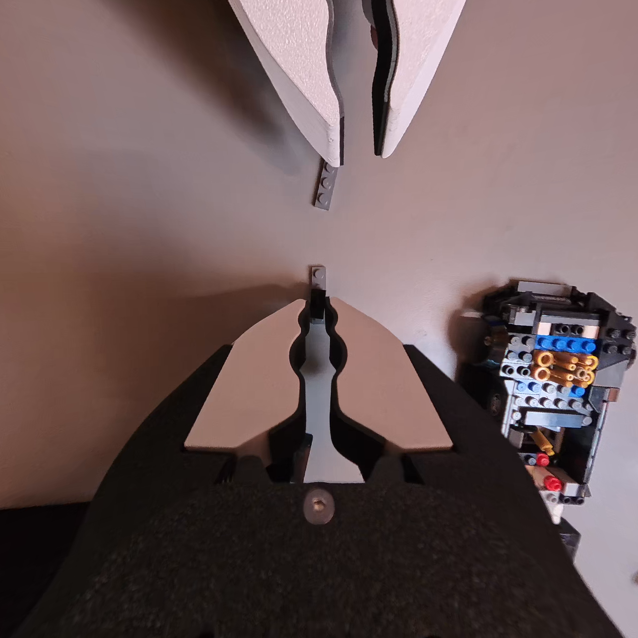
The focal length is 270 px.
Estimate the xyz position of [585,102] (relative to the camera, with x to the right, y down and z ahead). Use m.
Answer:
(0.143, -0.116, 0.143)

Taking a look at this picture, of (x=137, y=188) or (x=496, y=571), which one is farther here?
(x=137, y=188)

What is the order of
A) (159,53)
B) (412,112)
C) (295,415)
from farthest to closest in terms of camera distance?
(159,53)
(412,112)
(295,415)

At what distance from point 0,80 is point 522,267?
0.29 meters

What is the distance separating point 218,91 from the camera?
0.444ft

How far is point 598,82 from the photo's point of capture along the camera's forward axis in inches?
5.59

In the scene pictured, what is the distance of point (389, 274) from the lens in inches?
6.04

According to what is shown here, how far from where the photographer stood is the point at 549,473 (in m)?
0.15

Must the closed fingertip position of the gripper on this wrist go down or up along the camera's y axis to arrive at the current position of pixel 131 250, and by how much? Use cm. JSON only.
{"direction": "up", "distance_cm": 2.9}

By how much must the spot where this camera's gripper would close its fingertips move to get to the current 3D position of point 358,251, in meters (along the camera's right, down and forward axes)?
(0.023, -0.030, 0.006)

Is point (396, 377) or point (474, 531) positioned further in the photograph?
point (396, 377)

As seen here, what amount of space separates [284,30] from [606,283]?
0.21 m

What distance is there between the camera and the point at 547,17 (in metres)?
0.14

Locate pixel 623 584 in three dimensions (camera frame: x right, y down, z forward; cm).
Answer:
(22.1, 19.3, 19.4)

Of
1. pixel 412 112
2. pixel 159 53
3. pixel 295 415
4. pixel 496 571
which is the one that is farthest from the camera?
pixel 159 53

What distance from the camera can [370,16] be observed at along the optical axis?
0.11 metres

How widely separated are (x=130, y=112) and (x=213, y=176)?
0.05 meters

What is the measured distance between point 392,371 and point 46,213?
0.19 m

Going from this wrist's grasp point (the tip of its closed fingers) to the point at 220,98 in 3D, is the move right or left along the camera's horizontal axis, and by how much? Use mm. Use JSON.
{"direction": "left", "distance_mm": 50}

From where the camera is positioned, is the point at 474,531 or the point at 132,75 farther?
the point at 132,75

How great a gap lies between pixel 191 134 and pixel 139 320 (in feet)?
0.34

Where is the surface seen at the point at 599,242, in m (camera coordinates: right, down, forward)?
(0.162, -0.044, 0.155)

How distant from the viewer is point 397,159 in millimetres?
144

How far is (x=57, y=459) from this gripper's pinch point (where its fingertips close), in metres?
0.18

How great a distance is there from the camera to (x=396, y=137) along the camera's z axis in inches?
3.96

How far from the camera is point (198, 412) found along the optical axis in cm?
7.1

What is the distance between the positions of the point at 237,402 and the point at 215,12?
18.2 centimetres
